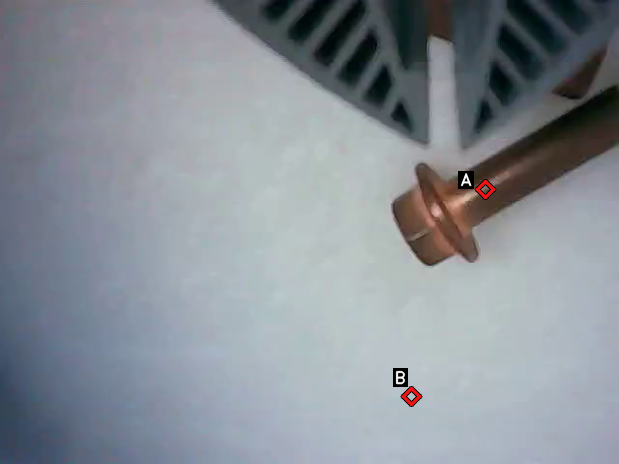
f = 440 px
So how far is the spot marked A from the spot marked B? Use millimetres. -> In the real scene, the spot marked A and the spot marked B are separated by 82 mm, point to point.
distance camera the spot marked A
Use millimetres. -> The spot marked A has a depth from the camera of 164 mm.
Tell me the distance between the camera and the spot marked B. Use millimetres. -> The depth of the spot marked B is 163 mm.
